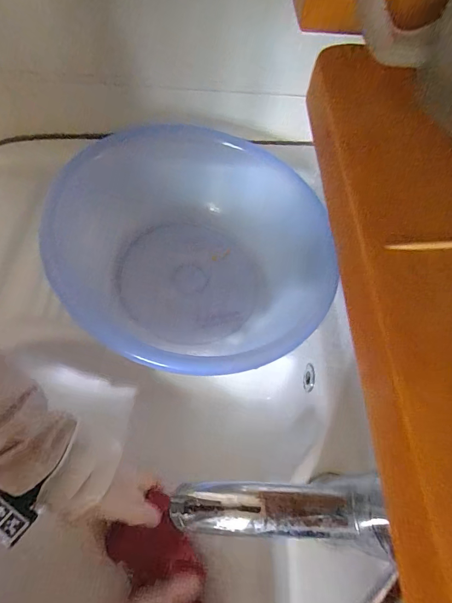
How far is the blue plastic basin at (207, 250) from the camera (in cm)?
43.3
